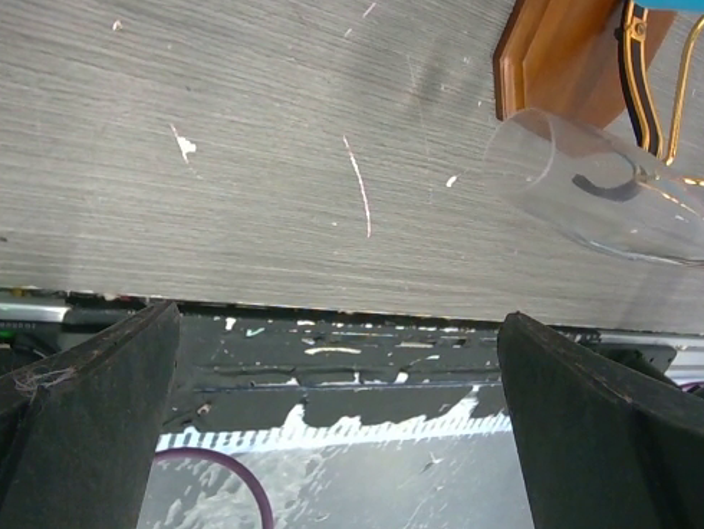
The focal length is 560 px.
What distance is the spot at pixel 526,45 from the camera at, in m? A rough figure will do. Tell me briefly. The estimated depth of the spot at pixel 526,45 from the camera is 0.36 m.
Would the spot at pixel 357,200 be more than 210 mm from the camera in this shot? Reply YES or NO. YES
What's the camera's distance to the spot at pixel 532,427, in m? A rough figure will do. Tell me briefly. The spot at pixel 532,427 has a depth from the camera of 0.12 m.
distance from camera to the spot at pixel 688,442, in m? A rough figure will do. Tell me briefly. From where the picture was taken, the spot at pixel 688,442 is about 0.07 m away.
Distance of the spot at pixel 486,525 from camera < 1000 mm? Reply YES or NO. YES
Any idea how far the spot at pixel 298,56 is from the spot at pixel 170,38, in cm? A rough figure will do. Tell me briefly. The distance from the spot at pixel 298,56 to the spot at pixel 170,38 is 7 cm.
